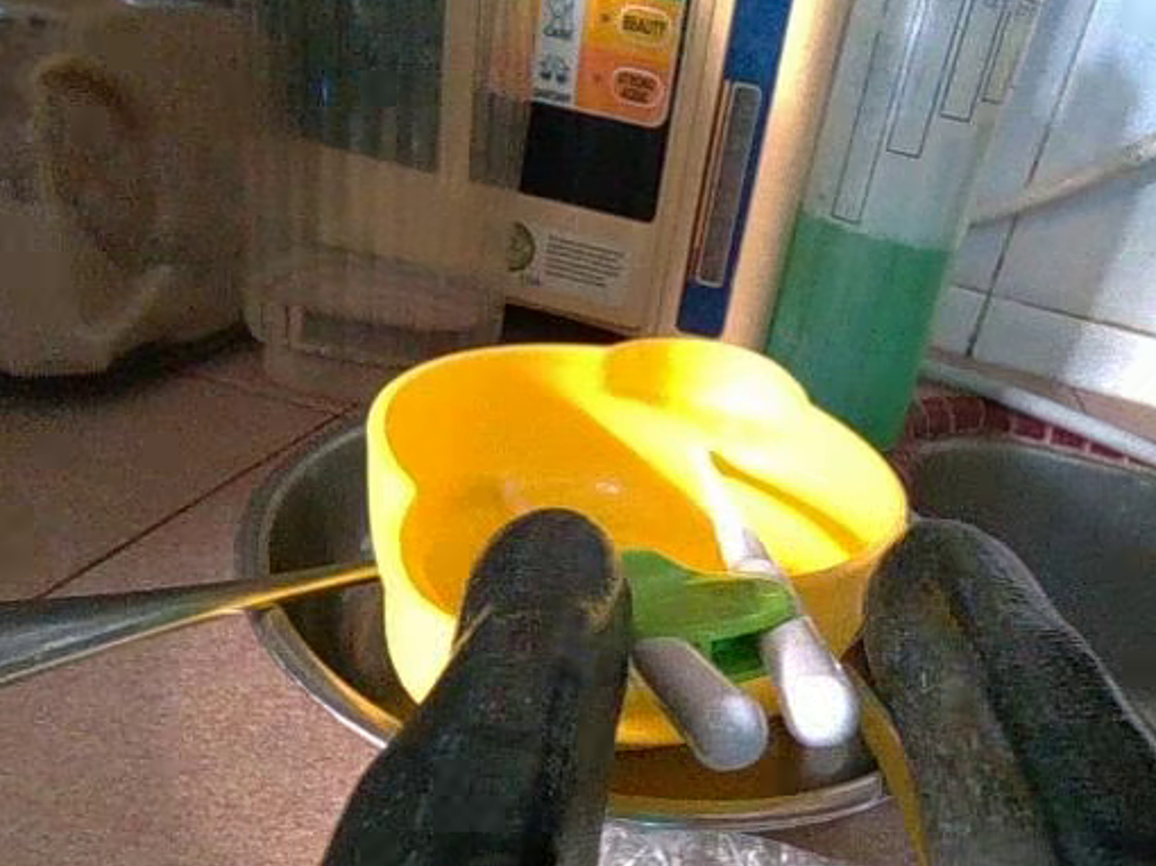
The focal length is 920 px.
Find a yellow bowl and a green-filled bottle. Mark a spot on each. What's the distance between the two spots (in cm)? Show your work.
Yellow bowl: pixel (493, 436), depth ≈ 21.5 cm
Green-filled bottle: pixel (937, 35), depth ≈ 28.2 cm
Gap across the image ≈ 17.9 cm
Depth gap = 28.2 - 21.5 = 6.7 cm
Total distance = √(gap across the image² + depth gap²) = √(17.9² + 6.7²) = 19.1 cm
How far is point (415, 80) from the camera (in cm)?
27.8
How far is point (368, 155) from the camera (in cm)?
28.4
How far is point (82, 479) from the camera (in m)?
0.24
